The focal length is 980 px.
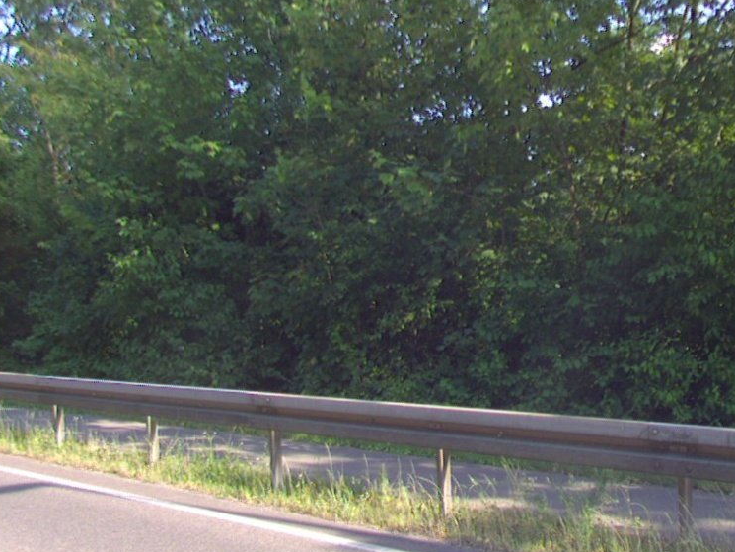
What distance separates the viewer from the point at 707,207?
8.69m

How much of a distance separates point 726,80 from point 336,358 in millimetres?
6787

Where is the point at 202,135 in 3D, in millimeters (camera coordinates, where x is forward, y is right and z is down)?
(16597, -2660, -2231)

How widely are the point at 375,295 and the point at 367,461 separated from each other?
3.03 metres

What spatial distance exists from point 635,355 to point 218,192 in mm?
10166

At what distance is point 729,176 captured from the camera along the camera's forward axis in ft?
31.6

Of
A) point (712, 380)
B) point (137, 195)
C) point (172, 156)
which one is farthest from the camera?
point (172, 156)

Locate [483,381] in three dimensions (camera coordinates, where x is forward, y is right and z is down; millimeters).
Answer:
(12196, 1478, 1280)

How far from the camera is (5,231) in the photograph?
908 inches

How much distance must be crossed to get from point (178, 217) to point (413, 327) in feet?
19.3

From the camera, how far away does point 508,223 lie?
12546 mm

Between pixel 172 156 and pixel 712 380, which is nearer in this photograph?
pixel 712 380

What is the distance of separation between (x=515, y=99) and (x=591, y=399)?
363 centimetres

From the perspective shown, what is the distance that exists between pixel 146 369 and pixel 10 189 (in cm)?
838

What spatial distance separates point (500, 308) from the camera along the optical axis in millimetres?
11991

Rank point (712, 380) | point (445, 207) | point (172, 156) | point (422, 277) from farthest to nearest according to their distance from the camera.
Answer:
point (172, 156) → point (422, 277) → point (445, 207) → point (712, 380)

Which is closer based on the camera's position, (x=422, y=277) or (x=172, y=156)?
(x=422, y=277)

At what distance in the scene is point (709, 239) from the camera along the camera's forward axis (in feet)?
31.3

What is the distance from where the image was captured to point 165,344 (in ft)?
52.3

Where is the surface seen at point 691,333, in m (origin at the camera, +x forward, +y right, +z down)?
(10.93, 3.70, 0.63)

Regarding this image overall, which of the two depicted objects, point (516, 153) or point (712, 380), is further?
point (516, 153)

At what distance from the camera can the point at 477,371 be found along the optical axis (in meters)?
12.1

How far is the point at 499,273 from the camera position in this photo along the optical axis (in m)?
11.9
